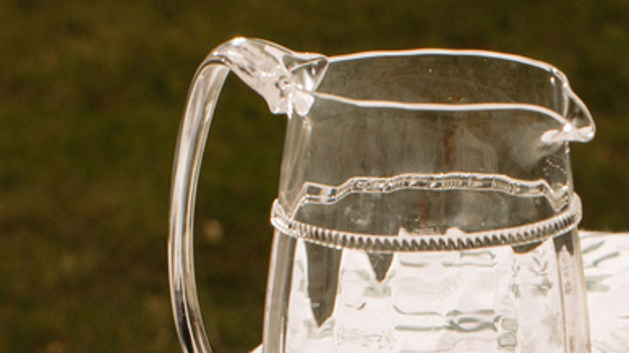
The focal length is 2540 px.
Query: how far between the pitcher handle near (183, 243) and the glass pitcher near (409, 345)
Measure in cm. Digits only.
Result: 9.9
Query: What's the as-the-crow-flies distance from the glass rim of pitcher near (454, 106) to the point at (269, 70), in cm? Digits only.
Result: 6.4
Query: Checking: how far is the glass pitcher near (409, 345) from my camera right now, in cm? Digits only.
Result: 85.7
